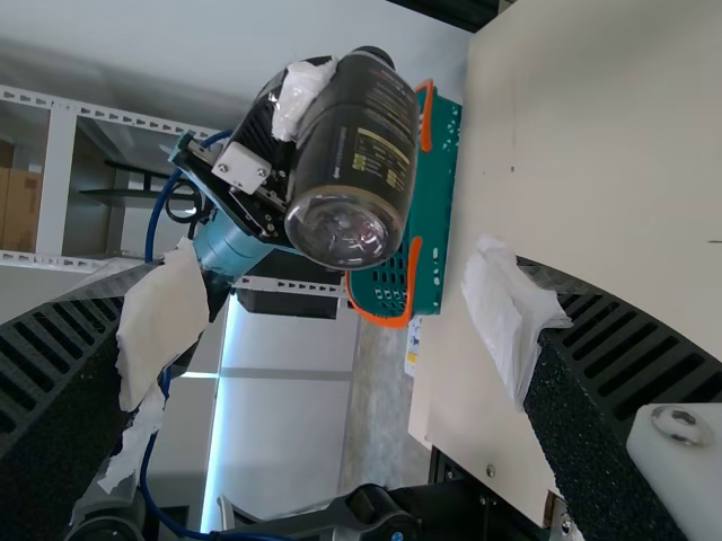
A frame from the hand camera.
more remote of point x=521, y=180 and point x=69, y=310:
point x=521, y=180
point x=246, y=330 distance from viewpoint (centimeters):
268.5
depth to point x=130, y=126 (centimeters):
115.6
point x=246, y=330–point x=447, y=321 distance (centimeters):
221.9
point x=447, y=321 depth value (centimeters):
64.5
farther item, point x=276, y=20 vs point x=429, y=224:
point x=276, y=20
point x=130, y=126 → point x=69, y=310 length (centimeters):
126.9
